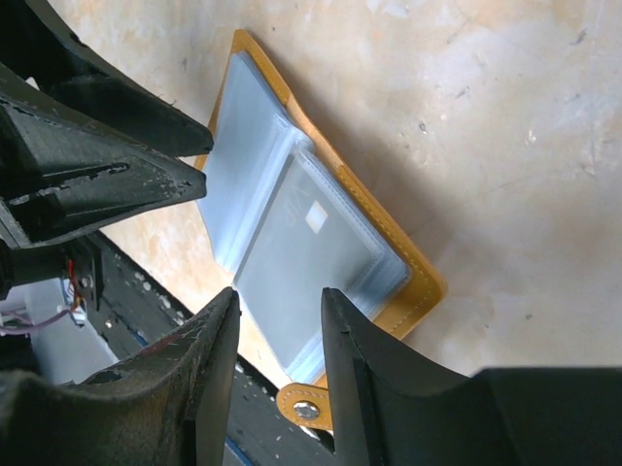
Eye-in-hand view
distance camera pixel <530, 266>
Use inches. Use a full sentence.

Seen from the camera, pixel <530, 266> lies at a depth of 5.2 in.

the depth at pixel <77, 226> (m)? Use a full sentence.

Looking through the camera, pixel <77, 226> is about 0.182 m away.

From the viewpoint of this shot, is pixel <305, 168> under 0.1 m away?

No.

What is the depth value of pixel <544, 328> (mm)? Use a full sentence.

In camera coordinates, pixel <544, 328> has a depth of 133 mm.

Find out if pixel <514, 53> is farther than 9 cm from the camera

Yes.

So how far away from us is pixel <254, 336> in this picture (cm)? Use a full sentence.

From where the picture was taken, pixel <254, 336> is about 24.8 cm away.

